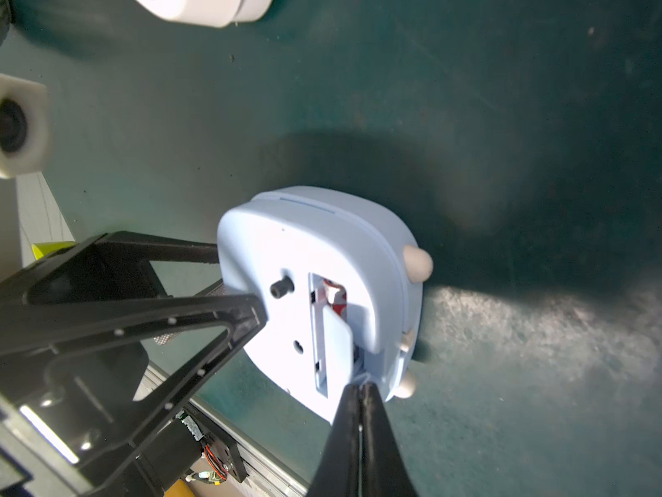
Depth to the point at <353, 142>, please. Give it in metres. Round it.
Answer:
0.12 metres
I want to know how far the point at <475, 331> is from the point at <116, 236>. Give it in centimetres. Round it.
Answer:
18 centimetres
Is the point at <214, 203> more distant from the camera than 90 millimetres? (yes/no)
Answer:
Yes
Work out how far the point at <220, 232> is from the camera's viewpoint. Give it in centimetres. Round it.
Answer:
13 centimetres
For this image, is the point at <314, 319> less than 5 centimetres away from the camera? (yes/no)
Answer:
No
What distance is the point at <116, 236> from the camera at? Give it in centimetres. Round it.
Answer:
16 centimetres
